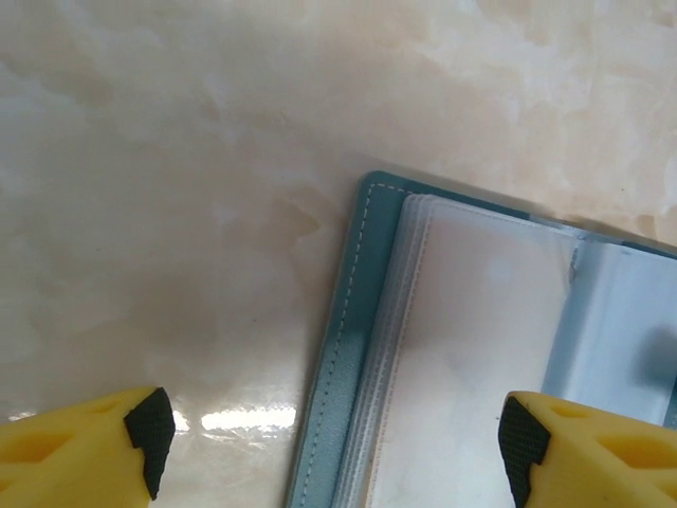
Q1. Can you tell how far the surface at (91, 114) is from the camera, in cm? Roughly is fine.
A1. 9 cm

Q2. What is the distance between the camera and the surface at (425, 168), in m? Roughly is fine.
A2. 0.12 m

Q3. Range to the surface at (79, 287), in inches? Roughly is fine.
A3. 4 in

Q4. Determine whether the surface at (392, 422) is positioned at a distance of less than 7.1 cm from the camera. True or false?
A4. false

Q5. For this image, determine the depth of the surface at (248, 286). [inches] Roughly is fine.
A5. 4 in

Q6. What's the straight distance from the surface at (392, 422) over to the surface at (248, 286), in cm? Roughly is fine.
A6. 6 cm

